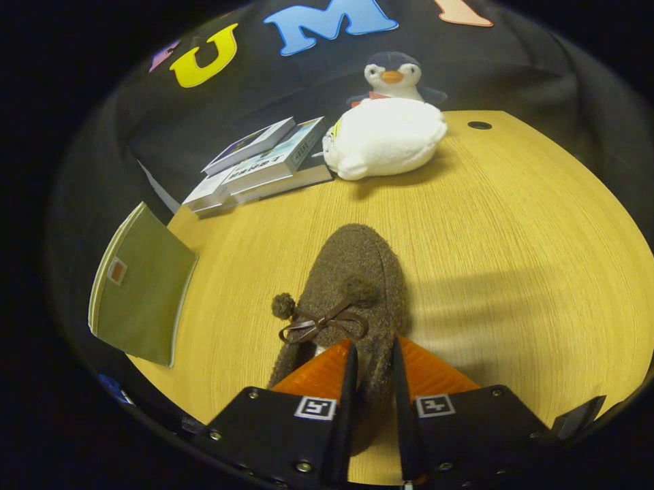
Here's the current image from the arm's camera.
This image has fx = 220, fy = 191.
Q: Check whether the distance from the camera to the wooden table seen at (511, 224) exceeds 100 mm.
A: yes
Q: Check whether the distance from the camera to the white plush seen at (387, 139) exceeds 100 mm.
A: yes
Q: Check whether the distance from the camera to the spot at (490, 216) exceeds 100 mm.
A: yes
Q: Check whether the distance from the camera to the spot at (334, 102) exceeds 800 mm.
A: no
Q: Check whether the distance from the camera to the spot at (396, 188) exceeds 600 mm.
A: no
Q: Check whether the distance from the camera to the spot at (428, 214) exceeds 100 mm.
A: yes
